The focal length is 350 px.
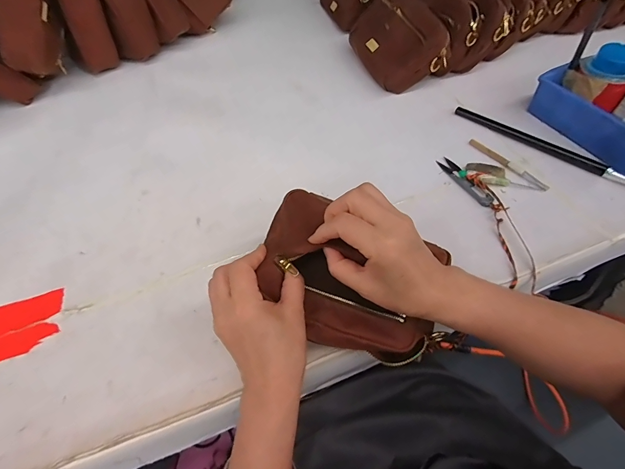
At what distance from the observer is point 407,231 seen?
0.275 m

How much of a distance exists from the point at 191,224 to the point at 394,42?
469mm

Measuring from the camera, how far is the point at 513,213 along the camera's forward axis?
1.477ft

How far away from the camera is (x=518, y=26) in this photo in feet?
2.083

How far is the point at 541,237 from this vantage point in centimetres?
43.3

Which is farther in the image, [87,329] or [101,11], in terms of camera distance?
[101,11]

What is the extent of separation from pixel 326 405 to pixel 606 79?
0.637m

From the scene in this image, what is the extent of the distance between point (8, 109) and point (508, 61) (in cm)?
92.9

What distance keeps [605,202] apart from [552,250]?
12.6 centimetres

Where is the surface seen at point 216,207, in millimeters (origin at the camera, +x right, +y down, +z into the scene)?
(-135, -38, 486)

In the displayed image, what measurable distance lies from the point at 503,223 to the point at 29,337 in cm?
57.0

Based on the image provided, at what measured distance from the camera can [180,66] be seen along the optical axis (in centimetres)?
70.8

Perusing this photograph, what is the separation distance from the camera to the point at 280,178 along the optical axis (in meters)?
0.516

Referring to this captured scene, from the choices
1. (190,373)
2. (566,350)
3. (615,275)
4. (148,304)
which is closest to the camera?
(566,350)

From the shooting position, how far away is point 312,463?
45.8 centimetres

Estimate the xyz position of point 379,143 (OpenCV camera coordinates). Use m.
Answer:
(0.104, -0.143, 0.536)

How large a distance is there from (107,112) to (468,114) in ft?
2.096

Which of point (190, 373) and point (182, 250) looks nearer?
point (190, 373)

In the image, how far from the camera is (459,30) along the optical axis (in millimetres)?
592

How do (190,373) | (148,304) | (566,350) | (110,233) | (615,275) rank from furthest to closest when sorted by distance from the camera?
(615,275) → (110,233) → (148,304) → (190,373) → (566,350)

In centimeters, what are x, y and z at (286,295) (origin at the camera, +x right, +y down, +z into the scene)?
(-2.4, 5.5, 31.4)

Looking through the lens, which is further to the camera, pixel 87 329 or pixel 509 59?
pixel 509 59

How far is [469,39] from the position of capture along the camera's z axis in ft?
1.956
